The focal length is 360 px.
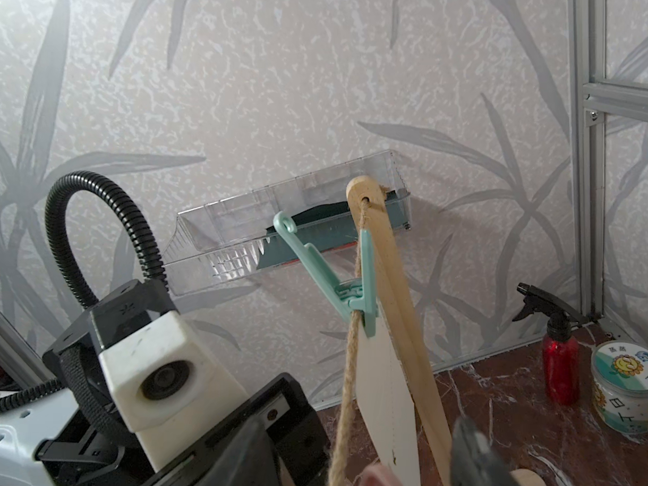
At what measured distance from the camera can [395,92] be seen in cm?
50.9

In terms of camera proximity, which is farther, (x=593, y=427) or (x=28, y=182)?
(x=28, y=182)

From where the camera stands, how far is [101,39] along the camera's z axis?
483 millimetres

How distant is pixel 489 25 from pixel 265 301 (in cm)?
54.7

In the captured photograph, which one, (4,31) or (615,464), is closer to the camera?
(615,464)

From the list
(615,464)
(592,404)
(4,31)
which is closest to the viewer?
(615,464)

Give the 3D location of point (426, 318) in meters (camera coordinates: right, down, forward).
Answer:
(0.203, 0.137, 0.690)

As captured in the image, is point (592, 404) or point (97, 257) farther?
point (97, 257)

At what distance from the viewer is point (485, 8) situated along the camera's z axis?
0.460 metres

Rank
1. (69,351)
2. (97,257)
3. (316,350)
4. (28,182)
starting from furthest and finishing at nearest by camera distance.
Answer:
1. (316,350)
2. (97,257)
3. (28,182)
4. (69,351)

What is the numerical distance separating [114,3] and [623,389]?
0.796m

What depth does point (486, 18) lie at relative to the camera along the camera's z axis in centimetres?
46.5

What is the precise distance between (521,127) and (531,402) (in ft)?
1.338

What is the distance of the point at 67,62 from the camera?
496mm

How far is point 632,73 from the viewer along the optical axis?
41.8 centimetres

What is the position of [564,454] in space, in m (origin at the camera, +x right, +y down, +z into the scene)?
(0.337, 0.274, 0.481)

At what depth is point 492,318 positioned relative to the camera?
2.262ft

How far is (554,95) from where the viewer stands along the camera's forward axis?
1.663ft

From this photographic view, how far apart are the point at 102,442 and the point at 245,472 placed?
9.21 inches

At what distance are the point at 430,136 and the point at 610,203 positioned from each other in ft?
1.017

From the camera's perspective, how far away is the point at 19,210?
591 millimetres

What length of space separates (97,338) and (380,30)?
47.6 centimetres

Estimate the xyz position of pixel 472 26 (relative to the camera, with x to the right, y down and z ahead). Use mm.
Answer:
(209, -282, 470)
